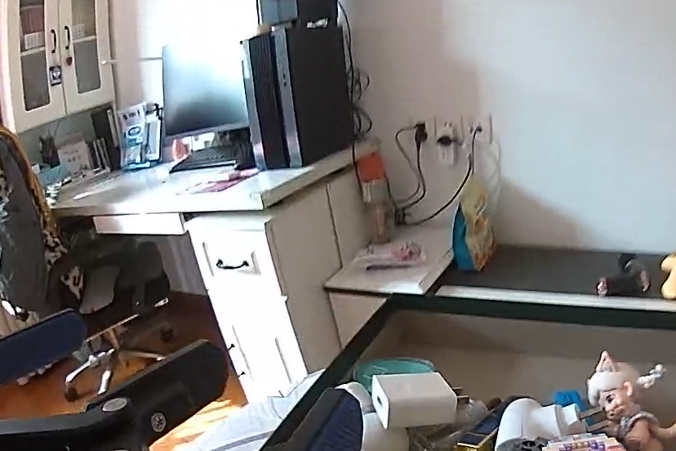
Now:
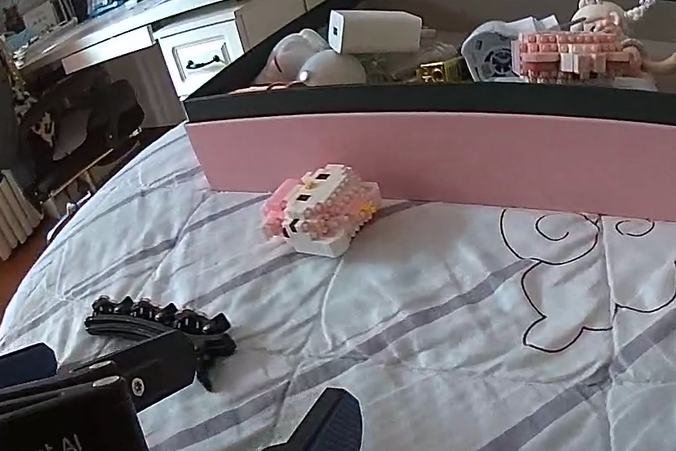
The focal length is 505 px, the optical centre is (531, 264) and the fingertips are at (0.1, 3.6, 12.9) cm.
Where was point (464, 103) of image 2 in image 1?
out of view
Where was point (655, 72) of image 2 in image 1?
[664, 439]
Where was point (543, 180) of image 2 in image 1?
out of view
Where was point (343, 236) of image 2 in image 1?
out of view
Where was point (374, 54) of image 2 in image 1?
[417, 427]
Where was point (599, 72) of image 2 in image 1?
out of view
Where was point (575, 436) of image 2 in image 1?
out of view
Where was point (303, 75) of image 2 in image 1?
[358, 448]
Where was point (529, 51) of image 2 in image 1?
out of view
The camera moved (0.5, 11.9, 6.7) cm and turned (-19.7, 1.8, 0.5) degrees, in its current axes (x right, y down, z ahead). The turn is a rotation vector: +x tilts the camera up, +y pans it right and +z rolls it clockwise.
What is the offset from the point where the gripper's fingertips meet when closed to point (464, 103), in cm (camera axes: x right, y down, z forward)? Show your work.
In image 1: out of view, so can't triangulate
Depth ≈ 19.3 cm
Right of the camera ≈ -2.7 cm
Down from the camera ≈ -6.4 cm
Offset = (right, down, depth) − fingertips = (-2.7, -6.4, 19.3) − (0.1, 3.6, 12.9) = (-2.8, -10.0, 6.4) cm
If I closed now, would that point be between the fingertips? no
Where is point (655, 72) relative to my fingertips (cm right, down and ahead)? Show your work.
In image 1: (664, 439)
Lens distortion: too large to triangulate
Depth ≈ 28.1 cm
Right of the camera ≈ 7.5 cm
Down from the camera ≈ -11.5 cm
Offset = (right, down, depth) − fingertips = (7.5, -11.5, 28.1) − (0.1, 3.6, 12.9) = (7.4, -15.1, 15.2) cm
If I closed now, would that point be between the fingertips? no
